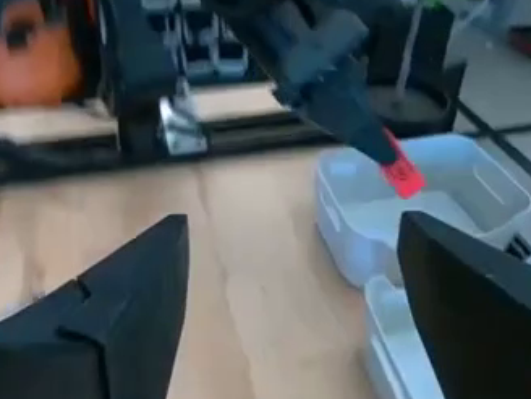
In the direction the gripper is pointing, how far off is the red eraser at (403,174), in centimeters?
around 24.5 cm
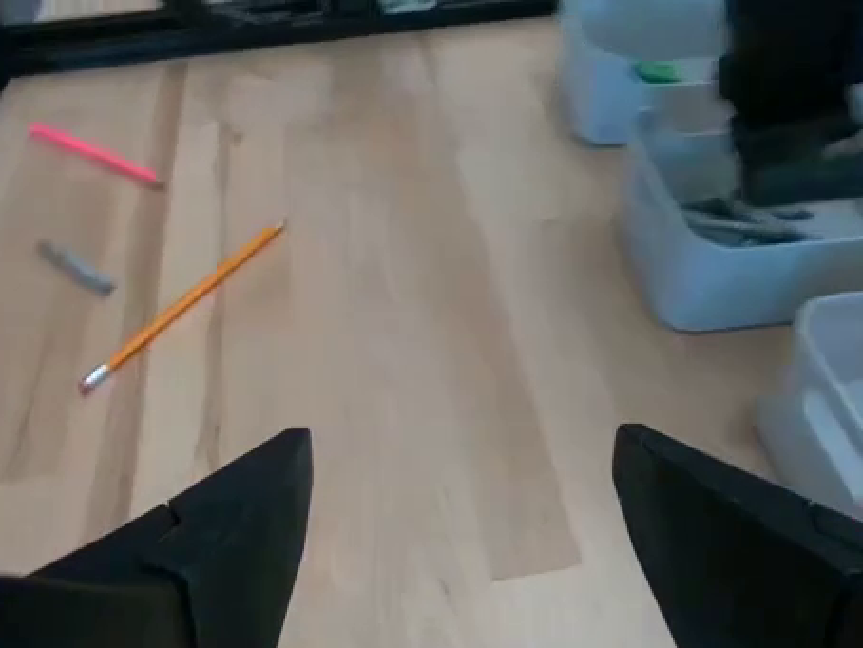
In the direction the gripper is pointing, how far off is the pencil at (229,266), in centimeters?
around 33.5 cm
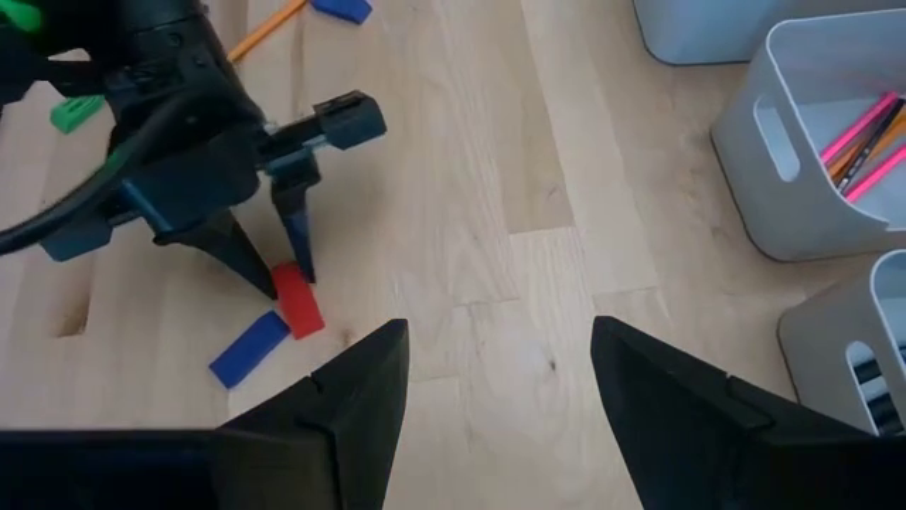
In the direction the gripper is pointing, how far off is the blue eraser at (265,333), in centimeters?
around 15.7 cm
